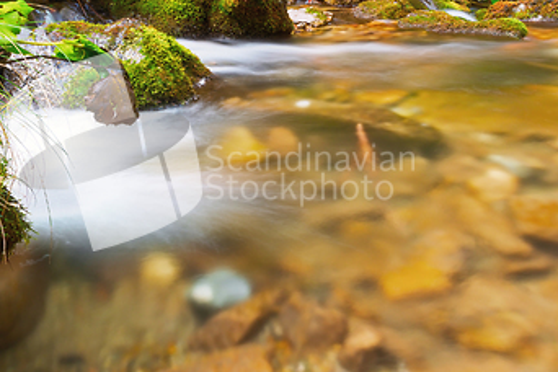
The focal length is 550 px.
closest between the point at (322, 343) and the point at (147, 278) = the point at (322, 343)
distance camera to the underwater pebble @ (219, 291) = 34 inches
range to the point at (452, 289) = 33 inches
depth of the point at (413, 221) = 39 inches
